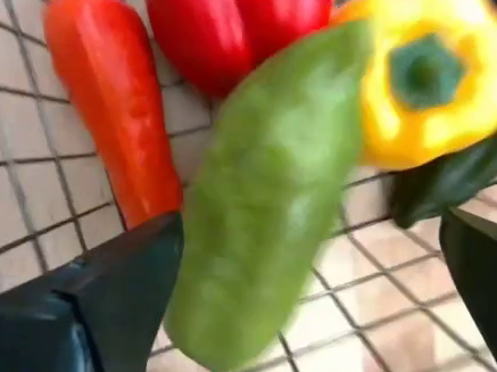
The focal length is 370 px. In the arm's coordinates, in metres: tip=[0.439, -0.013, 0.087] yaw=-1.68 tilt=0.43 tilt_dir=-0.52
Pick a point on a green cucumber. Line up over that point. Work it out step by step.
Green cucumber: pixel (264, 195)
Where the gripper would land: (308, 235)
Gap right in the image ≈ -0.014 m
Gap up in the image ≈ 0.012 m
Image right, in the arm's axes = (cos(yaw), sin(yaw)) = (cos(-1.68), sin(-1.68)) = (-0.109, -0.994)
Image up, in the arm's axes = (-sin(yaw), cos(yaw)) = (0.994, -0.109)
Move = gap right × image right + gap up × image up = -0.014 × (-0.109, -0.994) + 0.012 × (0.994, -0.109) = (0.013, 0.013) m
Goal = tip + move = (0.439, -0.013) + (0.013, 0.013) = (0.452, 0.000) m
Distance to move = √(0.013² + 0.013²) = 0.018 m
Lined up before the move (within 0.02 m)? 0.018 < 0.02, so yes
